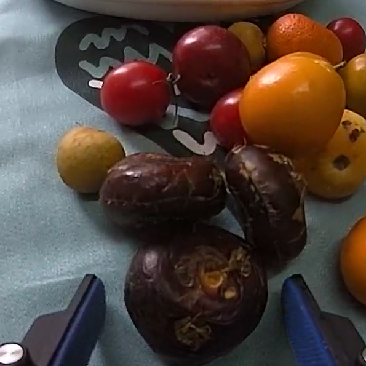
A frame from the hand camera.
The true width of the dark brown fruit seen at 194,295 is 43 millimetres.
